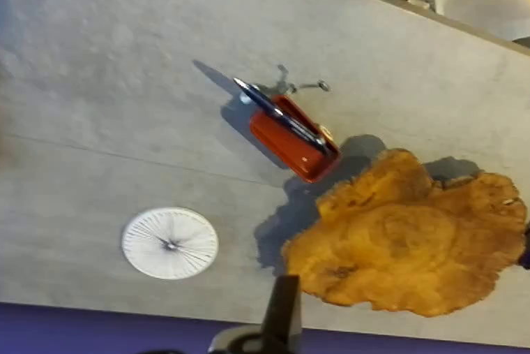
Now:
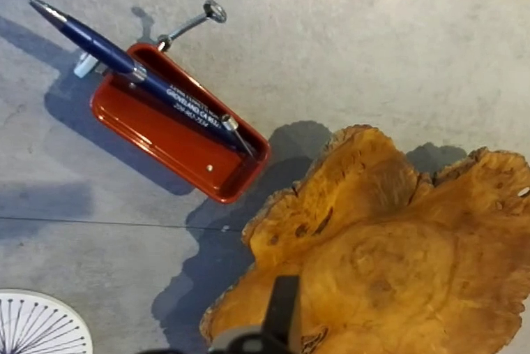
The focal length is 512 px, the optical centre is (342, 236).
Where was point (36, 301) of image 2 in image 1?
[193, 216]
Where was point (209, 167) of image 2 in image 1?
[304, 158]
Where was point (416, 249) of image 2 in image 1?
[429, 224]
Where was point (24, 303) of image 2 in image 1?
[186, 216]
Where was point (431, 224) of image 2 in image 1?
[442, 210]
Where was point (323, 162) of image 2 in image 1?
[372, 167]
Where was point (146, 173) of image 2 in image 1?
[267, 155]
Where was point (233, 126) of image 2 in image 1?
[322, 141]
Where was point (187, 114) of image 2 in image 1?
[298, 133]
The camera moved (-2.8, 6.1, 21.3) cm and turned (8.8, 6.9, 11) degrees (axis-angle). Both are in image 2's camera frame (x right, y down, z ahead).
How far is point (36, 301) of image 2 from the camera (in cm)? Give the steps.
Match in image 1: (193, 216)
Lens distortion: small
With the camera's turn undone = (193, 216) rotated by (-8.8, -6.9, -11) degrees = (128, 332)
Shift in x = 128 - 36 = 92 px
Pixels from centre = 128 - 342 = -214 px
Depth = (focal length * move right - pixels from centre * move ahead) / shift = (512 * (-2.8) - (-214) * 21.3) / 92 = (-1433.6 - (-4558.2)) / 92 = 3124.6 / 92 = 34.0 cm
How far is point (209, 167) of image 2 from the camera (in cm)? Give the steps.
Match in image 1: (304, 158)
Lens distortion: small
With the camera's turn undone = (304, 158) rotated by (-8.8, -6.9, -11) degrees = (235, 251)
Shift in y = 251 - 167 = 84 px
Pixels from centre = 251 - 236 = 15 px
Depth = (focal length * move down - pixels from centre * move ahead) / shift = (512 * 6.1 - 15 * 21.3) / 84 = (3123.2 - 319.5) / 84 = 2803.7 / 84 = 33.4 cm
